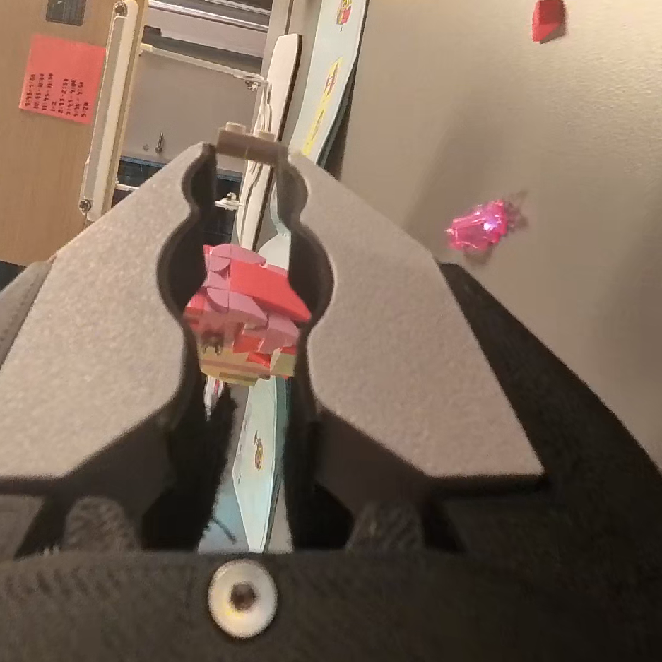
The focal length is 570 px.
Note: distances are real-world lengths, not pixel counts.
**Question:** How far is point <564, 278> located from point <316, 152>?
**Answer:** 8.4 in

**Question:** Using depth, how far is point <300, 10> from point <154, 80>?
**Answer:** 156.0 in

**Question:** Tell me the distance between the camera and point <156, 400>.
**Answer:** 2.9 in

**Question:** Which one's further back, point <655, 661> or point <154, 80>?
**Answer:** Point <154, 80>

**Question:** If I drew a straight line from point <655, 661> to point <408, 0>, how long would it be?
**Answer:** 10.1 in

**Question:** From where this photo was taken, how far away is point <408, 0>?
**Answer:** 9.6 in

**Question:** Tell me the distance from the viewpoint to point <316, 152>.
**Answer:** 12.7 in

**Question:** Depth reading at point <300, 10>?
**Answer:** 19.5 in

